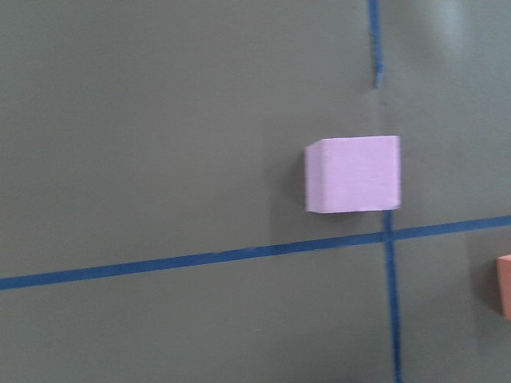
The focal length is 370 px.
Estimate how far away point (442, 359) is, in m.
0.362
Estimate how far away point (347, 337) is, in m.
0.352
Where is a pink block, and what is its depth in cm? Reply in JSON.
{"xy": [352, 173], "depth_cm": 29.6}
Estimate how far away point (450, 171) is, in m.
0.369
